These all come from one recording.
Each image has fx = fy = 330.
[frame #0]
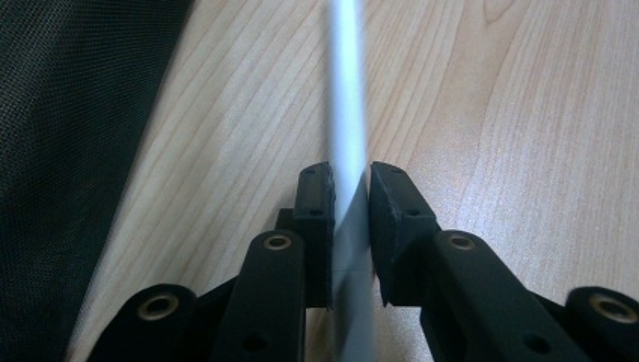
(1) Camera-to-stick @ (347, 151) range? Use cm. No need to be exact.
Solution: 10
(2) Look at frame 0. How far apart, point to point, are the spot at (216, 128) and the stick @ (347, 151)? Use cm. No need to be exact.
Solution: 5
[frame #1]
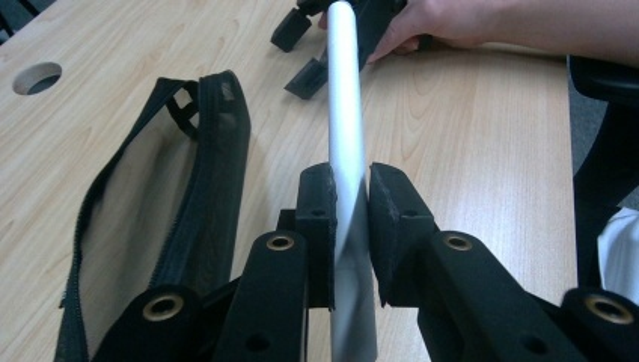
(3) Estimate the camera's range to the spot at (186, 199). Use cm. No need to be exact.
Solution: 17
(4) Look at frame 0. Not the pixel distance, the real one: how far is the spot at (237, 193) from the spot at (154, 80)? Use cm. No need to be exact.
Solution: 5
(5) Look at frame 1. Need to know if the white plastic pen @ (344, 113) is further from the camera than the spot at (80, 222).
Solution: No
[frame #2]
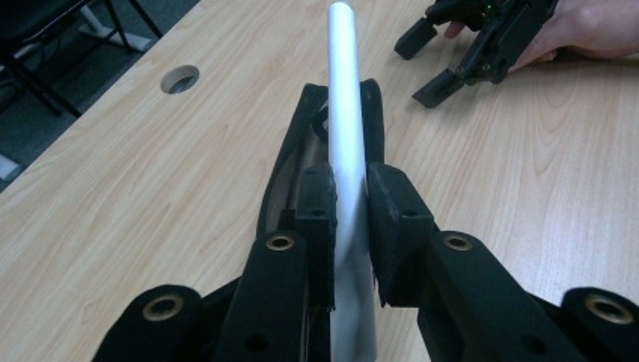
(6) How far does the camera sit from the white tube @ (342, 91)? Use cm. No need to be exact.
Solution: 12
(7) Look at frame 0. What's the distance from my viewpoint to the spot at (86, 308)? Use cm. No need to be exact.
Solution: 10
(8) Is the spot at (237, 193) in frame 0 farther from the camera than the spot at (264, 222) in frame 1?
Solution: No
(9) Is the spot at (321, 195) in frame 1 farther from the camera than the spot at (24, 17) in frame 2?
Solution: No
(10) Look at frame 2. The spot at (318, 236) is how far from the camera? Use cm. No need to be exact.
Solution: 8
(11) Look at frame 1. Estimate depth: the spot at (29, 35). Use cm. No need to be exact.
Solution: 38
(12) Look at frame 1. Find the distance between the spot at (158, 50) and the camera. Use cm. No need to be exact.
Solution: 36
